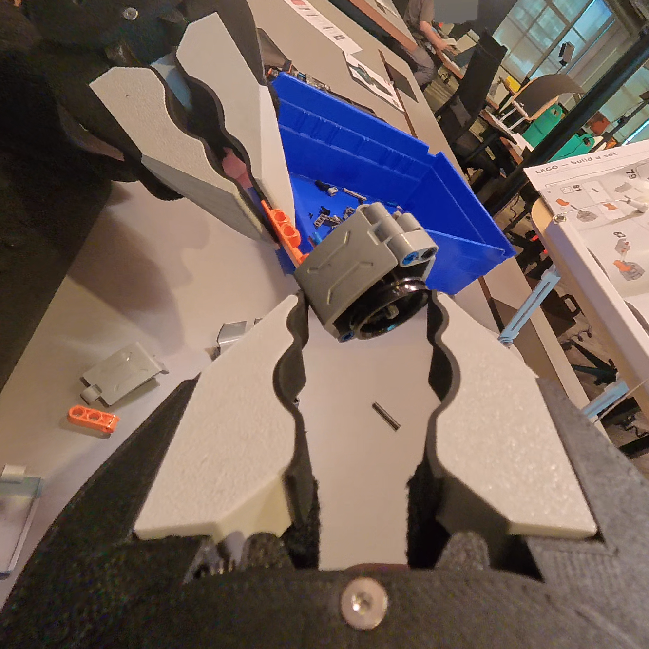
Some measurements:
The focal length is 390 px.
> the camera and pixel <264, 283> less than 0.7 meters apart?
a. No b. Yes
b
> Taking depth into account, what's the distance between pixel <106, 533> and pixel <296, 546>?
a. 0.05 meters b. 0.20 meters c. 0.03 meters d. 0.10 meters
b
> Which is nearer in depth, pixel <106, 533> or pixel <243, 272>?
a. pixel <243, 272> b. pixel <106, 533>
b
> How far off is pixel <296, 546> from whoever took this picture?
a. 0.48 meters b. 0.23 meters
b
